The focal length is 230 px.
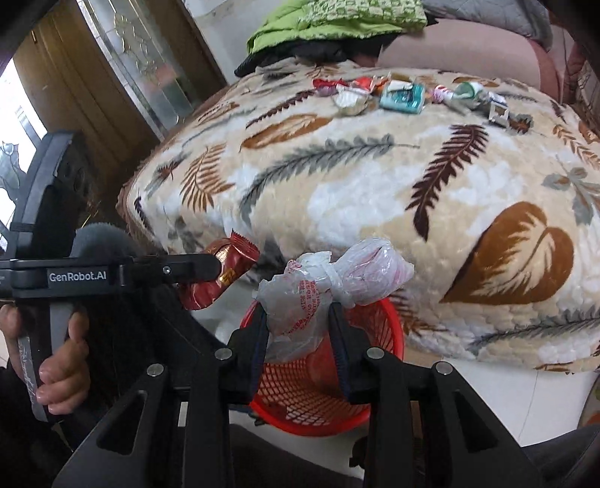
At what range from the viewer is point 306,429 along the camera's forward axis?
0.641 ft

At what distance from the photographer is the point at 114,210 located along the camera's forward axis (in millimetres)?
849

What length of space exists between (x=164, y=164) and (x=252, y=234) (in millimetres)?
388

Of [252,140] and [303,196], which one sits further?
[252,140]

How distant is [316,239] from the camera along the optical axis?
0.25 m

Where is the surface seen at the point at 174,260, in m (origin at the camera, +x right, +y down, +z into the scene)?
(-0.078, 0.007, 0.130)

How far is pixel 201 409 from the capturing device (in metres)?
0.05

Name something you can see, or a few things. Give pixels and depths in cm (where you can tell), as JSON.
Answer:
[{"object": "wooden door", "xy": [93, 93]}, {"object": "knotted clear plastic bag", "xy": [329, 277]}, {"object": "blanket", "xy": [337, 179], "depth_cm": 24.5}]

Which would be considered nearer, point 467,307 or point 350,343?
point 350,343

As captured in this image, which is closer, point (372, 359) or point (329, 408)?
point (372, 359)

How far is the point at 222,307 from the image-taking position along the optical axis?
2.335 feet

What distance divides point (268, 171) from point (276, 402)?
0.31 metres

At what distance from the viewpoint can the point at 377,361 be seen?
0.07 meters

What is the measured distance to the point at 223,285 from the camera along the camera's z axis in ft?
0.51

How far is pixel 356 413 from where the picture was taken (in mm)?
199

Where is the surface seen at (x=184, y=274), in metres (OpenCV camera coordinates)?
(-0.072, 0.016, 0.132)

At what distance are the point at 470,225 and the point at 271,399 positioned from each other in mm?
307

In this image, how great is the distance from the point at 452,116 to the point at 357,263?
339 mm
